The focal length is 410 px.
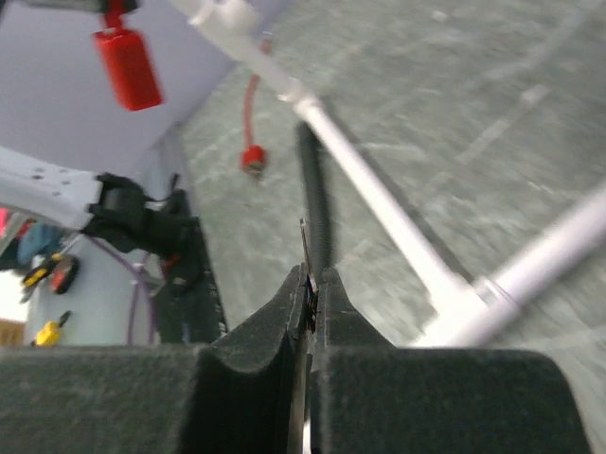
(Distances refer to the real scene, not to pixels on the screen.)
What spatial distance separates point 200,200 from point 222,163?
2.73 inches

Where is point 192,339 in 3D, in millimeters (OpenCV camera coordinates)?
(-144, 147, 551)

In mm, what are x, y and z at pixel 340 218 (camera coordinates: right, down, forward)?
(42, -10, 458)

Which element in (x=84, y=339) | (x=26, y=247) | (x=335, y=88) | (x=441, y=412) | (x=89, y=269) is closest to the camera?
(x=441, y=412)

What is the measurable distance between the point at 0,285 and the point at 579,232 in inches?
134.36

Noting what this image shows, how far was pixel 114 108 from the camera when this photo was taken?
2.567 ft

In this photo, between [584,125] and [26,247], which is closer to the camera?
[584,125]

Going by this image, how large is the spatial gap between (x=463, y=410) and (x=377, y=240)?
39.0 centimetres

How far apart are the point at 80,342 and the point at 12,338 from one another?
7.169ft

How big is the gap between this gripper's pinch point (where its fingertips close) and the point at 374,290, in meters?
0.258

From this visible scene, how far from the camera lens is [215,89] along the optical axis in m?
0.811

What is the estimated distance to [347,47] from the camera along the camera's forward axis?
564 mm

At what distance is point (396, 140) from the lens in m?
0.445

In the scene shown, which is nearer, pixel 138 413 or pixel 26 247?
pixel 138 413

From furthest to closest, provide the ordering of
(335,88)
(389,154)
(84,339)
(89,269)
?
(89,269), (84,339), (335,88), (389,154)

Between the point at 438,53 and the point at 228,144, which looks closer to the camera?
the point at 438,53

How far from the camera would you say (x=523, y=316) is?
29.9cm

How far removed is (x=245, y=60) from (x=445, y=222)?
11.61 inches

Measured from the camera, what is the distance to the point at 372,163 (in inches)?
17.96

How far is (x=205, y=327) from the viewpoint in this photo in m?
0.544

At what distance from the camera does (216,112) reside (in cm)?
75.1

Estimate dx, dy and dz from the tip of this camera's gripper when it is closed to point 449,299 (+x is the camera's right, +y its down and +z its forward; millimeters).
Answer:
(108, 38, 161)

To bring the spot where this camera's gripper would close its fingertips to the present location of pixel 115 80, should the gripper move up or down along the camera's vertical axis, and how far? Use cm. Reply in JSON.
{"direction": "up", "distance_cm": 8.1}

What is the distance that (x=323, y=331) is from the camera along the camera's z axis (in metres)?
0.086

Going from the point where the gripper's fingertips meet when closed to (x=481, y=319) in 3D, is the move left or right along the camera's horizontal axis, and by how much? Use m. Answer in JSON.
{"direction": "right", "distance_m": 0.124}

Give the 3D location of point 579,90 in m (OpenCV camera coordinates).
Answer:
(0.235, -0.116, 0.329)

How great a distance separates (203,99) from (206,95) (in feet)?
0.044
